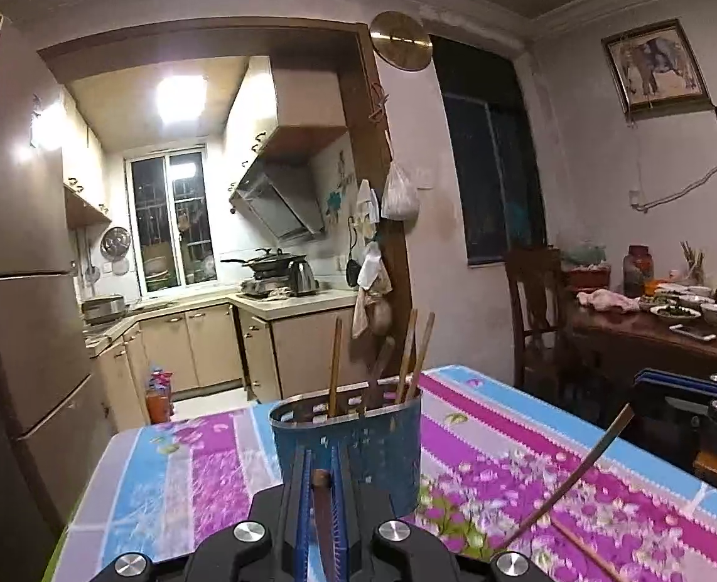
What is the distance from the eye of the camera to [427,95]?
1.735 metres

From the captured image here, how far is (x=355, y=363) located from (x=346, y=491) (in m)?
1.872

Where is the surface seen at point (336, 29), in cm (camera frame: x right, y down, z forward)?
(-6.5, -124.8, 152.1)

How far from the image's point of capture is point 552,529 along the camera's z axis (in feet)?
1.013

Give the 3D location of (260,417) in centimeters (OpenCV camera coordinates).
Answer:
(-18.2, 23.3, 67.5)

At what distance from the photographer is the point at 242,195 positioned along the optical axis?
2.914 metres

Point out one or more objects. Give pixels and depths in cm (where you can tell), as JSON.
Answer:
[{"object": "blue perforated utensil holder", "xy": [388, 455], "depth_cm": 35.1}, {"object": "wooden chair", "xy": [532, 309], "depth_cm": 201.0}, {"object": "cluttered dining table", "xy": [684, 328]}, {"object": "wooden chopstick", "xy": [325, 544]}, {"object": "tablecloth", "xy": [206, 485], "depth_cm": 44.8}]

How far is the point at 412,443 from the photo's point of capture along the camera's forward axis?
0.364 m

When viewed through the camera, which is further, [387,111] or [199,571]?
[387,111]

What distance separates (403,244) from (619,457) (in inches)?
53.11

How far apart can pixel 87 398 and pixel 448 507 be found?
1108 mm

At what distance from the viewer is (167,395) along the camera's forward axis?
252.6 centimetres

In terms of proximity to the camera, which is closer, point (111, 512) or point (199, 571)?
point (199, 571)

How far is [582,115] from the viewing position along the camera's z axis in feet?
6.496

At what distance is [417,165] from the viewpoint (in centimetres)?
170.5

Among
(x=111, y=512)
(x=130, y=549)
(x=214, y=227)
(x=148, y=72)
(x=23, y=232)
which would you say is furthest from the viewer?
(x=214, y=227)

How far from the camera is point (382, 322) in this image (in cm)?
172.6

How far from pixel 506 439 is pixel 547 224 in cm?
217.0
